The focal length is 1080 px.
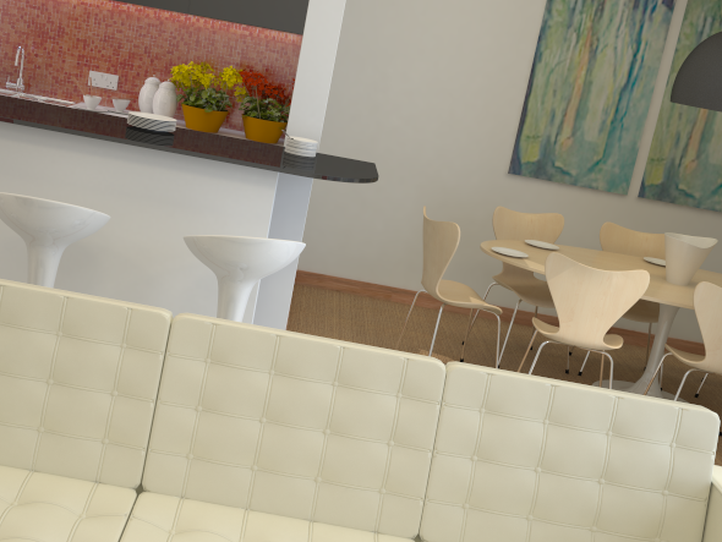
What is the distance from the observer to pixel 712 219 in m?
7.60

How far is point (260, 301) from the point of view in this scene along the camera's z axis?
5.09m

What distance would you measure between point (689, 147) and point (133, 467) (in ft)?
18.0

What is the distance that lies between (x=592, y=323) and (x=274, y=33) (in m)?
3.08

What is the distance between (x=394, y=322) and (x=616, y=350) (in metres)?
1.59

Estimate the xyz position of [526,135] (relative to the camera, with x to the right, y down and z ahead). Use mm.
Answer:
(1117, -919, 7419)

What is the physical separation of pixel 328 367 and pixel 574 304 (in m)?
2.72

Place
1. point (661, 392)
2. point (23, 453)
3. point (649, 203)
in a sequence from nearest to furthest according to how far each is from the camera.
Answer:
point (23, 453) < point (661, 392) < point (649, 203)

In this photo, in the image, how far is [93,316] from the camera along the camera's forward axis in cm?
298

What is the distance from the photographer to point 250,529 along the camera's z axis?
289 centimetres

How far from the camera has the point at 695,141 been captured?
24.5 ft

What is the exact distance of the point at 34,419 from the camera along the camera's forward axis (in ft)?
9.70

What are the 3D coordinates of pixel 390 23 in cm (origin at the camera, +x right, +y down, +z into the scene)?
(20, -165, 725)

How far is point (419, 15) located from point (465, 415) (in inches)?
185

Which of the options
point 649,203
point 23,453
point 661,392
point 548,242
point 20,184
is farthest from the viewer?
point 649,203

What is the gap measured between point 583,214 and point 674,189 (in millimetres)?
632

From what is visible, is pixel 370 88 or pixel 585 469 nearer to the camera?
pixel 585 469

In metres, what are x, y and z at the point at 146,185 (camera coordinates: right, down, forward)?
(-0.87, -0.35, 4.33)

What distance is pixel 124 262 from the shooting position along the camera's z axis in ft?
14.4

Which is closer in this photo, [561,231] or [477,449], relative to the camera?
[477,449]

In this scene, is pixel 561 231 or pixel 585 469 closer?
pixel 585 469

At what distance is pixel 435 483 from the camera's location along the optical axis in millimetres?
3024

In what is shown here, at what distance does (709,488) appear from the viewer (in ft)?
10.1
